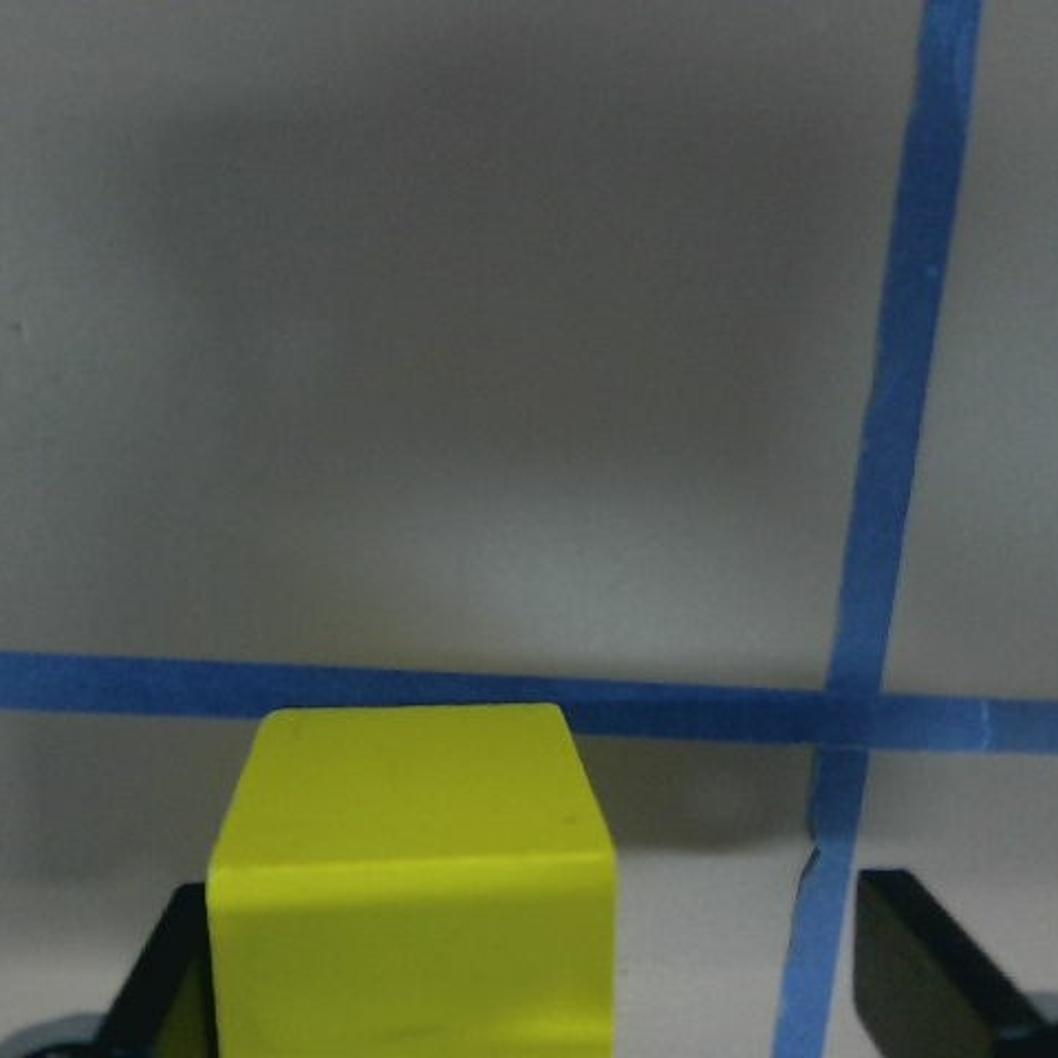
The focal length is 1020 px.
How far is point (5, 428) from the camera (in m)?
0.162
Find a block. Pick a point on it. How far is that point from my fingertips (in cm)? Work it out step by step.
Where the fingertips would meet: pixel (536, 898), depth ≈ 16.0 cm
Block: pixel (415, 876), depth ≈ 12.3 cm
Ahead = object depth - fingertip depth = 12.3 - 16.0 = -3.7 cm
Right of the fingertips ≈ -1.7 cm
Down from the fingertips ≈ -1.6 cm
Straight-line distance = sqrt(ahead^2 + right^2 + down^2) = sqrt((-3.7)^2 + (-1.7)^2 + (-1.6)^2) = 4.4 cm
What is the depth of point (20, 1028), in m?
0.181
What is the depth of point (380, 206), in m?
0.160
